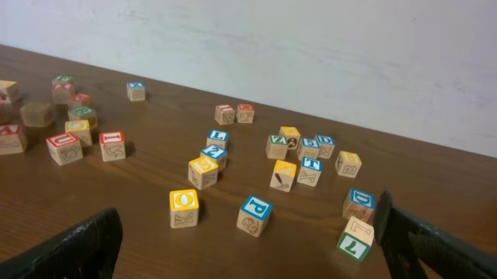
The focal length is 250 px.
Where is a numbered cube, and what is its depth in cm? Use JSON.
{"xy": [256, 208], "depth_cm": 28.3}
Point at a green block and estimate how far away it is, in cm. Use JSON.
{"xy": [351, 245], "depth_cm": 28.4}
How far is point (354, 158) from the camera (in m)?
0.418
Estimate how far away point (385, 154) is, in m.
0.509
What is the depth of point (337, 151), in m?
0.488
